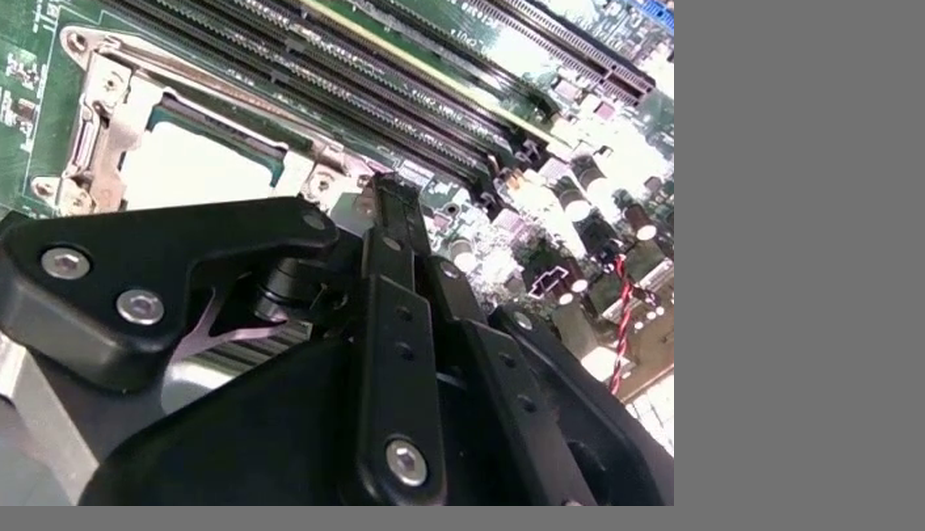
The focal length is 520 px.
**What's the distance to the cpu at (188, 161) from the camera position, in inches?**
From where the picture was taken, the cpu at (188, 161) is about 6.4 inches away.

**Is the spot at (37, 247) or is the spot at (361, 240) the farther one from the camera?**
Of the spot at (37, 247) and the spot at (361, 240), the one with the larger depth is the spot at (361, 240).

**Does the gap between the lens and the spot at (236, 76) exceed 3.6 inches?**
yep

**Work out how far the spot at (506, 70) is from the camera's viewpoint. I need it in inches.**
The depth of the spot at (506, 70) is 5.7 inches.

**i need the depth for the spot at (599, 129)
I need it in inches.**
From the viewpoint of this photo, the spot at (599, 129) is 6.2 inches away.

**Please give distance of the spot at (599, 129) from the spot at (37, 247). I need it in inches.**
The spot at (599, 129) and the spot at (37, 247) sit about 6.1 inches from each other.

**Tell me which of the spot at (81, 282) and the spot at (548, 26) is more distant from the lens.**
Of the spot at (81, 282) and the spot at (548, 26), the camera is farther from the spot at (548, 26).

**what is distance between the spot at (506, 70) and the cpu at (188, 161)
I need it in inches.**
Going straight from the spot at (506, 70) to the cpu at (188, 161) covers 3.9 inches.

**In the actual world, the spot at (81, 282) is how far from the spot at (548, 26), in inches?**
A string stretched from the spot at (81, 282) to the spot at (548, 26) would measure 4.9 inches.

